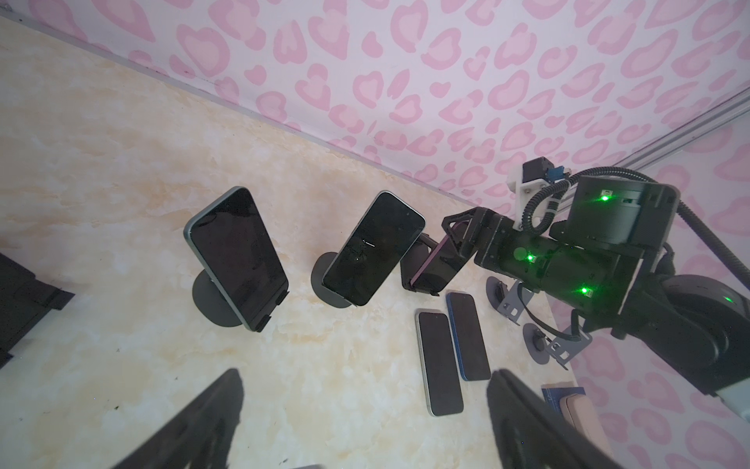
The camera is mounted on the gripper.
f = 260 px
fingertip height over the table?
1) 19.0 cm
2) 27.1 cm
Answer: 2)
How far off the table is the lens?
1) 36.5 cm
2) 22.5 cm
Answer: 1)
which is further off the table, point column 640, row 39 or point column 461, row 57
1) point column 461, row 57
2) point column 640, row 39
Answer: 2)
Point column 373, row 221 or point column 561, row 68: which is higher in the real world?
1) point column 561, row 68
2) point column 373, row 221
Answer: 1)
